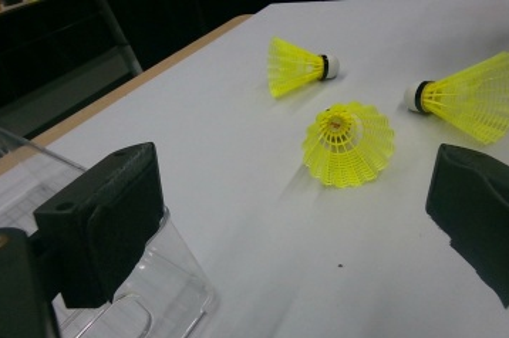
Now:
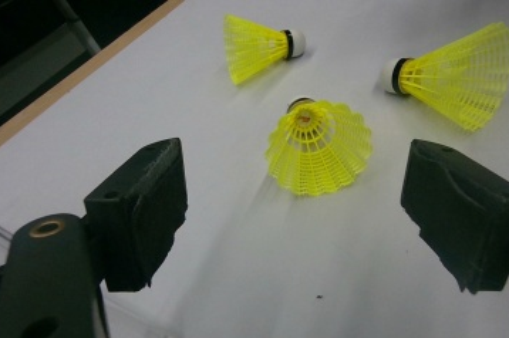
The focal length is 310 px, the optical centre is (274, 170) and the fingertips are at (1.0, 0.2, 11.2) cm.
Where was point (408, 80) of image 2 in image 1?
[430, 98]
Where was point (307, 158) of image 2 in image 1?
[336, 157]
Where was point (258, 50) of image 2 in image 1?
[297, 69]
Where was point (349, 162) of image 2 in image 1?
[373, 161]
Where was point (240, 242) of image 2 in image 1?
[270, 221]
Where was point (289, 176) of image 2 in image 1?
[319, 169]
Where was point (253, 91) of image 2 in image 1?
[289, 104]
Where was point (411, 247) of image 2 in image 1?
[424, 232]
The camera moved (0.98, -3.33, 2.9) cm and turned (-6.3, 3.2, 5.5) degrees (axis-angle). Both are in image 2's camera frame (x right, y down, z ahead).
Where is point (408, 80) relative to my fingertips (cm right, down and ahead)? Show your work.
In image 1: (430, 98)
Lens distortion: small
Corrected for the turn = (430, 98) rotated by (6.3, -3.2, -5.5) degrees = (405, 49)
Shift in y = 49 - 80 = -31 px
Pixels from centre = 49 - 170 = -121 px
Depth = (focal length × move down - pixels from centre × move ahead) / shift = (310 × (-3.33) - (-121) × 2.9) / (-31) = (-1032.3 - (-350.9)) / (-31) = -681.4 / (-31) = 22.0 cm
Right of the camera = (x - centre x) × depth / focal length = (408 - 274) × 22.0 / 310 = 9.5 cm
Down from the camera = (y - centre y) × depth / focal length = (80 - 170) × 22.0 / 310 = -6.4 cm
From the fingertips = (right, down, depth) - fingertips = (9.5, -6.4, 22.0) - (1.0, 0.2, 11.2) = (8.5, -6.6, 10.8) cm
Between the fingers? no
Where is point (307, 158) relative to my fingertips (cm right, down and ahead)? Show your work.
In image 1: (336, 157)
Lens distortion: small
Corrected for the turn = (336, 157) rotated by (6.3, -3.2, -5.5) degrees = (316, 118)
Shift in y = 118 - 158 = -40 px
Pixels from centre = 118 - 170 = -52 px
Depth = (focal length × move down - pixels from centre × move ahead) / shift = (310 × (-3.33) - (-52) × 2.9) / (-40) = (-1032.3 - (-150.8)) / (-40) = -881.5 / (-40) = 22.0 cm
Right of the camera = (x - centre x) × depth / focal length = (307 - 274) × 22.0 / 310 = 2.3 cm
Down from the camera = (y - centre y) × depth / focal length = (158 - 170) × 22.0 / 310 = -0.9 cm
From the fingertips = (right, down, depth) - fingertips = (2.3, -0.9, 22.0) - (1.0, 0.2, 11.2) = (1.3, -1.1, 10.8) cm
Between the fingers? no
